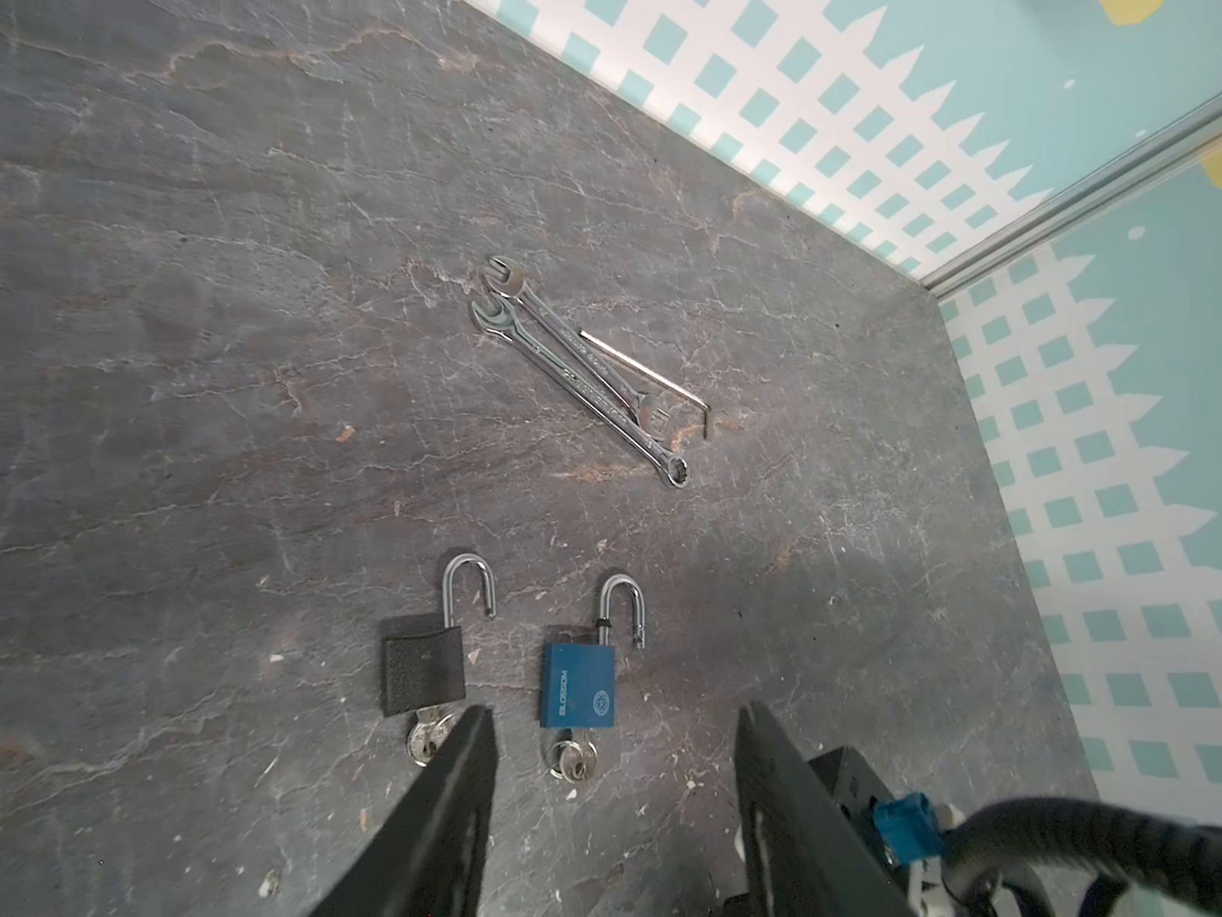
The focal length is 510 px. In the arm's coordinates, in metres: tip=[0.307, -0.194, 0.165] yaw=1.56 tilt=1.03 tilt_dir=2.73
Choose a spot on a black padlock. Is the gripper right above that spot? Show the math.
Black padlock: pixel (425, 667)
Going straight down, the gripper lands at: (401, 722)
Gap right in the image ≈ 0.004 m
Gap up in the image ≈ 0.019 m
Image right, in the arm's axes = (cos(yaw), sin(yaw)) = (cos(1.56), sin(1.56)) = (0.011, 1.000)
Image up, in the arm's axes = (-sin(yaw), cos(yaw)) = (-1.000, 0.011)
Move = gap right × image right + gap up × image up = 0.004 × (0.011, 1.000) + 0.019 × (-1.000, 0.011) = (-0.019, 0.004) m
New position = tip + move = (0.307, -0.194) + (-0.019, 0.004) = (0.288, -0.190) m
Distance to move = √((-0.019)² + 0.004²) = 0.019 m
Lined up (within 0.02 m)? 0.019 < 0.02, so yes
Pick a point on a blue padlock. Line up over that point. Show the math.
Blue padlock: pixel (578, 686)
Going straight down, the gripper lands at: (401, 722)
Gap right in the image ≈ 0.075 m
Gap up in the image ≈ 0.013 m
Image right, in the arm's axes = (cos(yaw), sin(yaw)) = (cos(1.56), sin(1.56)) = (0.011, 1.000)
Image up, in the arm's axes = (-sin(yaw), cos(yaw)) = (-1.000, 0.011)
Move = gap right × image right + gap up × image up = 0.075 × (0.011, 1.000) + 0.013 × (-1.000, 0.011) = (-0.012, 0.075) m
New position = tip + move = (0.307, -0.194) + (-0.012, 0.075) = (0.295, -0.119) m
Distance to move = √((-0.012)² + 0.075²) = 0.076 m
Already lined up (within 0.02 m)? 0.076 ≥ 0.02, so no
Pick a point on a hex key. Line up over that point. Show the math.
Hex key: pixel (651, 373)
Going straight down, the gripper lands at: (401, 722)
Gap right in the image ≈ 0.132 m
Gap up in the image ≈ 0.199 m
Image right, in the arm's axes = (cos(yaw), sin(yaw)) = (cos(1.56), sin(1.56)) = (0.011, 1.000)
Image up, in the arm's axes = (-sin(yaw), cos(yaw)) = (-1.000, 0.011)
Move = gap right × image right + gap up × image up = 0.132 × (0.011, 1.000) + 0.199 × (-1.000, 0.011) = (-0.198, 0.134) m
New position = tip + move = (0.307, -0.194) + (-0.198, 0.134) = (0.109, -0.060) m
Distance to move = √((-0.198)² + 0.134²) = 0.239 m
Already lined up (within 0.02 m)? 0.239 ≥ 0.02, so no
